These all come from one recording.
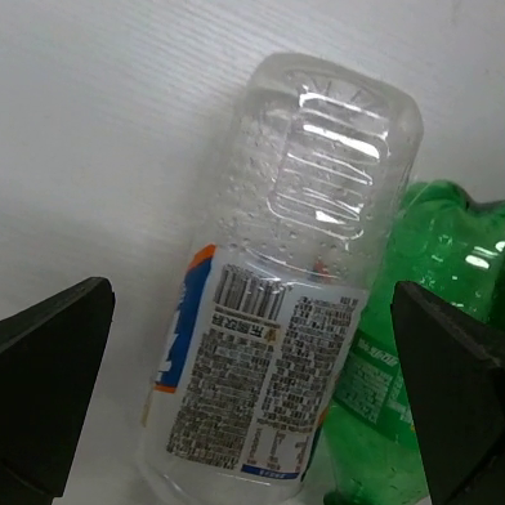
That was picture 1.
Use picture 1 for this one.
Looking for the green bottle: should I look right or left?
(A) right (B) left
(A)
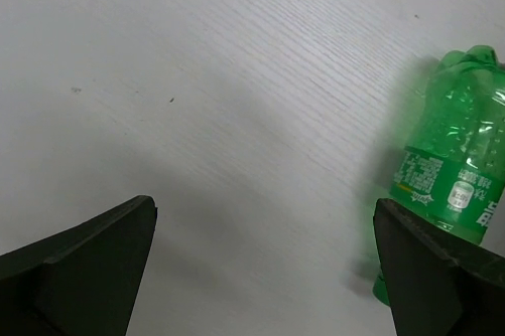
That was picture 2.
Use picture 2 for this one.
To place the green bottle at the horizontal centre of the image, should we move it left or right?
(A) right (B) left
(B)
